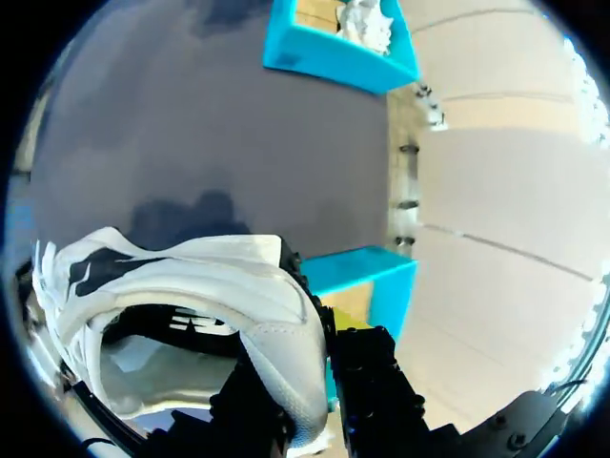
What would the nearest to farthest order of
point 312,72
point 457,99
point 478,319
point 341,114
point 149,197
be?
point 149,197, point 312,72, point 341,114, point 478,319, point 457,99

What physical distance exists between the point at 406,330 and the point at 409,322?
0.419 feet

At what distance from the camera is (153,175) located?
245 millimetres

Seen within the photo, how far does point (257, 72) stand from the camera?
28.0cm

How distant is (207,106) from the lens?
259 mm

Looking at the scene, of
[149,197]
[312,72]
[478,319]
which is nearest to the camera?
[149,197]

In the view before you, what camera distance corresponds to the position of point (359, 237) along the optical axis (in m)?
0.486

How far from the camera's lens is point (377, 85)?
35.9cm

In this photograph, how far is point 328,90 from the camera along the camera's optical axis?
1.168 feet

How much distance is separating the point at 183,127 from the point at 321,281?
36.1 centimetres

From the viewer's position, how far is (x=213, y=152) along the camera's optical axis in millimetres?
291

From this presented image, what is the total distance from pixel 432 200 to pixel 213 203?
1.663 metres

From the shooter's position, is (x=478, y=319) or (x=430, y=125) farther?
(x=430, y=125)

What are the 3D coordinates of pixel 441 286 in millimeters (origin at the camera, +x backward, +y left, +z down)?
(-1479, -1082, 454)

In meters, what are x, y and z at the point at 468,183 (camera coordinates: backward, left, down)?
(-1.140, -1.105, -0.376)

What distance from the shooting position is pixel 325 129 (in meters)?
0.378

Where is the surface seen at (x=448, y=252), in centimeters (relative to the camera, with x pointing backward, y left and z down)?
(-139.7, -106.9, 14.4)

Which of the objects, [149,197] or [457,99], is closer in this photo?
[149,197]

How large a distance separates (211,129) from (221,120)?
0.024 metres

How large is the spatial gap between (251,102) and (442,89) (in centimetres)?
230.7

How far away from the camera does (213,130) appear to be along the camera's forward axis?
27.8 centimetres

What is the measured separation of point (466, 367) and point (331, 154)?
1971mm

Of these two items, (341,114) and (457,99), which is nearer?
(341,114)
